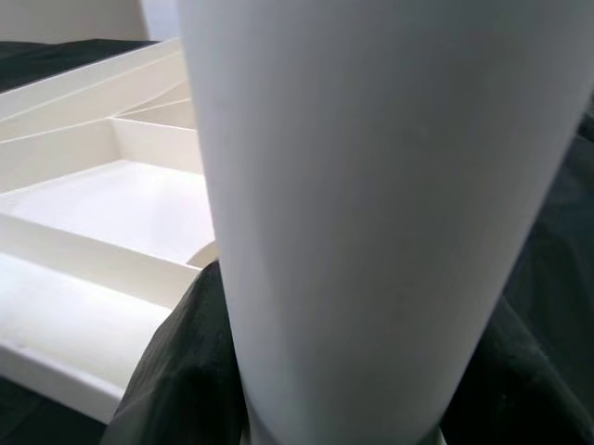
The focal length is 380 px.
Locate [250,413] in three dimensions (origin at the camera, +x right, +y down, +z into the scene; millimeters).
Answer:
(-8, 34, 64)

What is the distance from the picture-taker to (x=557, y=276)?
19.8 cm

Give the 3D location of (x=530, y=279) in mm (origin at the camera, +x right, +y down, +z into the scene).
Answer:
(124, 33, 197)

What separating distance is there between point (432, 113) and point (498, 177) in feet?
0.043

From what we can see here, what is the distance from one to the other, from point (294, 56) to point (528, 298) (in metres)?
0.192

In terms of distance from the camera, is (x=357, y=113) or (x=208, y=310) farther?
(x=208, y=310)

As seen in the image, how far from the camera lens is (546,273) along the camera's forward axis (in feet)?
0.657

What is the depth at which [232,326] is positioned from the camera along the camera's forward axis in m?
0.061

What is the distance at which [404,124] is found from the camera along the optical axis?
44mm

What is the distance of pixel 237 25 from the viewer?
44 millimetres

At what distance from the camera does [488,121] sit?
43 mm

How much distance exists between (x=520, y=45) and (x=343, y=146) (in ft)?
0.069

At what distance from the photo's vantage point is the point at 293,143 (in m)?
0.048

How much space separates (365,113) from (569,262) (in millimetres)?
223

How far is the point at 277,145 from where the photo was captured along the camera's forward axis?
0.162 feet

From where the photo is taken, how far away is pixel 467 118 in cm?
4.3

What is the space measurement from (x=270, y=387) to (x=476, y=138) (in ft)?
0.154

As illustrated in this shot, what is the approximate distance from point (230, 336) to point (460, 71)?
50mm

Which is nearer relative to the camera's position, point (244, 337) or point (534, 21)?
point (534, 21)

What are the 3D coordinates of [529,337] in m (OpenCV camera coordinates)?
(0.038, 0.020, 0.061)
